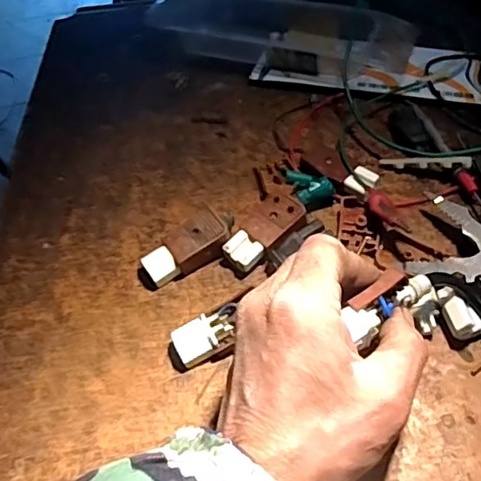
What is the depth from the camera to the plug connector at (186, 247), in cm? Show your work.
Edge pixels: (149, 280), (232, 216)
Real size across the view: about 7.0 cm
Size in the image = sqrt((232 - 149)^2 + (280 - 216)^2) = 105 px
Focal length: about 560 px
Depth = focal length * real size / size in the image = 560 * 7.0 / 105 = 37.3 cm
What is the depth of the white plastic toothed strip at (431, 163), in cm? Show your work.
Edge pixels: (378, 163), (472, 162)
Real size across the view: about 7.1 cm
Size in the image = sqrt((472 - 378)^2 + (163 - 162)^2) = 94 px
Depth = focal length * real size / size in the image = 560 * 7.1 / 94 = 42.3 cm
